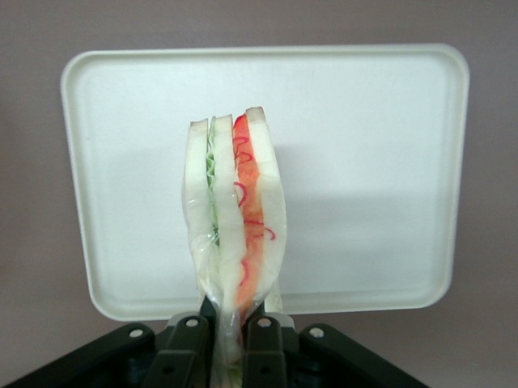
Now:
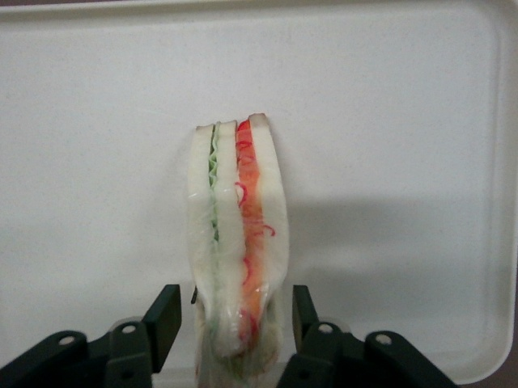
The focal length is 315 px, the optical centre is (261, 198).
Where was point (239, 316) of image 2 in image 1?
[284, 248]
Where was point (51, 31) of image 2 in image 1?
[153, 65]
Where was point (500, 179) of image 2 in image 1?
[447, 174]
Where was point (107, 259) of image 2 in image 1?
[181, 220]
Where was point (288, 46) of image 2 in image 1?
[311, 80]
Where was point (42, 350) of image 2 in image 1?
on the gripper
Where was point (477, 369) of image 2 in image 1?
[426, 300]
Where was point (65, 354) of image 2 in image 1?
on the gripper
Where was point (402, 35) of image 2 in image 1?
[387, 76]
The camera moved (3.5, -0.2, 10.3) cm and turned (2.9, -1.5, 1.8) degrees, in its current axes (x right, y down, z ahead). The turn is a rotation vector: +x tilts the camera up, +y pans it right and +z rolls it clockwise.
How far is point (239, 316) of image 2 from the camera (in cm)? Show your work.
Same point in image 1: (284, 248)
Lens distortion: small
Corrected for the turn = (284, 248) rotated by (-2.9, 1.5, -1.8) degrees = (294, 264)
Disparity in x = 294 - 239 = 55 px
Pixels from centre = 294 - 261 = 33 px
Depth = (focal length × move right - pixels from centre × move ahead) / disparity = (315 × 3.5 - 33 × 10.3) / 55 = (1102.5 - 339.9) / 55 = 762.6 / 55 = 13.9 cm
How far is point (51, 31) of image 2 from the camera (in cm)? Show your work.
Same point in image 1: (153, 65)
Lens distortion: small
Corrected for the turn = (153, 65) rotated by (-2.9, 1.5, -1.8) degrees = (160, 88)
Disparity in x = 160 - 51 = 109 px
Pixels from centre = 160 - 261 = -101 px
Depth = (focal length × move right - pixels from centre × move ahead) / disparity = (315 × 3.5 - (-101) × 10.3) / 109 = (1102.5 - (-1040.3)) / 109 = 2142.8 / 109 = 19.7 cm
